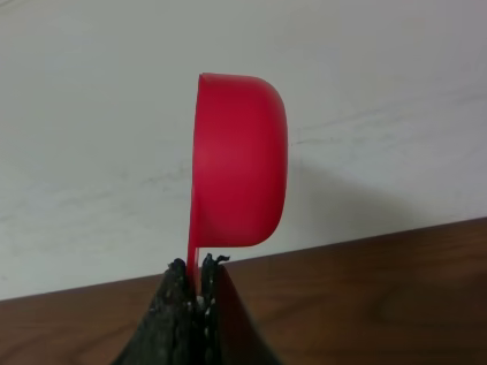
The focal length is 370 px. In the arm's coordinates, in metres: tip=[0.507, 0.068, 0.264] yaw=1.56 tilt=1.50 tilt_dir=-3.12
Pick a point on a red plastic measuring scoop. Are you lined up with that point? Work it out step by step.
Red plastic measuring scoop: at (240, 150)
Spot straight below the gripper: below the image
Error right in the image: about 0.025 m
Error up in the image: about 0.017 m
Image right, in the arm's axes = (cos(yaw), sin(yaw)) = (cos(1.56), sin(1.56)) = (0.011, 1.000)
Image up, in the arm's axes = (-sin(yaw), cos(yaw)) = (-1.000, 0.011)
Move = error right * image right + error up * image up = 0.025 * (0.011, 1.000) + 0.017 * (-1.000, 0.011) = (-0.017, 0.025) m
New position = tip + move = (0.507, 0.068) + (-0.017, 0.025) = (0.490, 0.093) m
Distance to move = sqrt((-0.017)^2 + 0.025^2) = 0.030 m
Lined up (within 0.02 m)? 0.030 >= 0.02, so no
